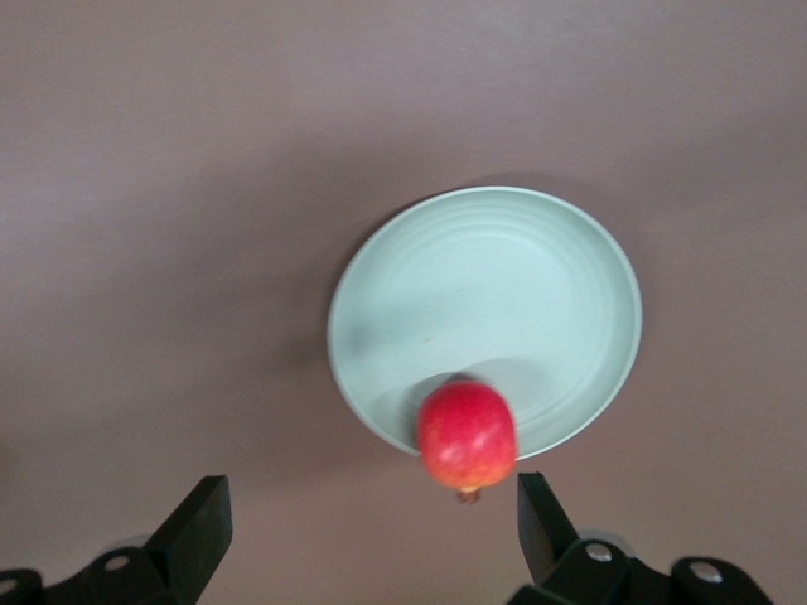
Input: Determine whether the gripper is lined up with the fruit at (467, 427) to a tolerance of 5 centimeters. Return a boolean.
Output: false
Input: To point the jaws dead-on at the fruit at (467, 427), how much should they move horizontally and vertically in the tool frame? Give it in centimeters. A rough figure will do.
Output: 6 centimeters to the right; 5 centimeters down
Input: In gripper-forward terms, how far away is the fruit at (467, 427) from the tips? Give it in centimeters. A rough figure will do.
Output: ~18 centimeters
